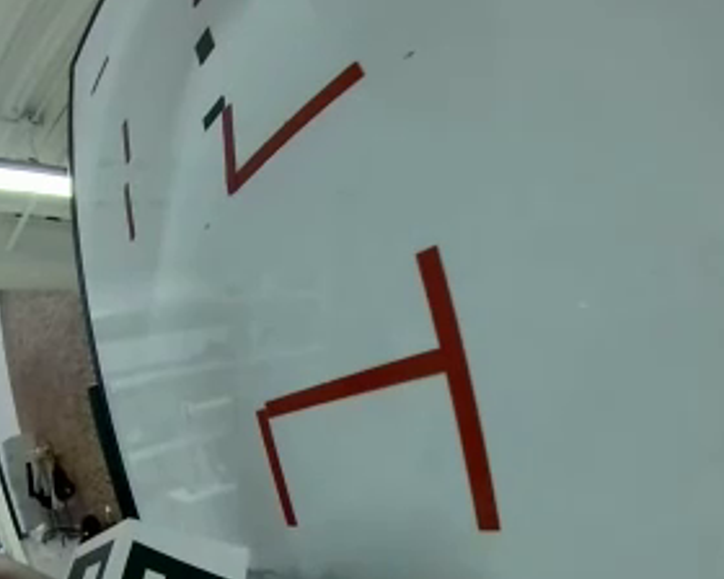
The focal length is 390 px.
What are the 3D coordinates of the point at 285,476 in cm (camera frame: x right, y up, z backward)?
(-5.0, -11.5, -22.3)

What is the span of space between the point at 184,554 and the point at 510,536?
0.137 meters

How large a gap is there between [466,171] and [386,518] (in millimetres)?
164

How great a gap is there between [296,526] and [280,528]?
2.0cm

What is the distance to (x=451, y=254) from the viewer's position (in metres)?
0.161

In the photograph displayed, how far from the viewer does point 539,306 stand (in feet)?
0.449

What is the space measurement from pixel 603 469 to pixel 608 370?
0.117 ft

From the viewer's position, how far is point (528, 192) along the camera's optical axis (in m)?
0.142

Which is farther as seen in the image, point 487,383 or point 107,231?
point 107,231

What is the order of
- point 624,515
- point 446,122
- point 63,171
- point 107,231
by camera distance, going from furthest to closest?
point 63,171, point 107,231, point 446,122, point 624,515

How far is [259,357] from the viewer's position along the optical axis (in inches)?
9.42

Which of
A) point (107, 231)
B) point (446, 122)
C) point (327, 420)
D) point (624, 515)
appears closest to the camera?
point (624, 515)

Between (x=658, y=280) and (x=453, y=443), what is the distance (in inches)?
3.91

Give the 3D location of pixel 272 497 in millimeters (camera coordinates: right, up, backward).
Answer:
(-62, -136, -232)

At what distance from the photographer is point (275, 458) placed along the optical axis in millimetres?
229

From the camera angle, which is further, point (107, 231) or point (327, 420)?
point (107, 231)

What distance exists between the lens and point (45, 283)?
3.050 meters

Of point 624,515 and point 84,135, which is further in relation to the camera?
point 84,135

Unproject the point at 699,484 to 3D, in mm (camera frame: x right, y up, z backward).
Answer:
(113, -55, -93)

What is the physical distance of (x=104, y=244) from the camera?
1.444ft

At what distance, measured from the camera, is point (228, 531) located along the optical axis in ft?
0.890

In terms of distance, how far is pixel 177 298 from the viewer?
1.023ft

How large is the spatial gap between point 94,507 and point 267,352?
5.293 m
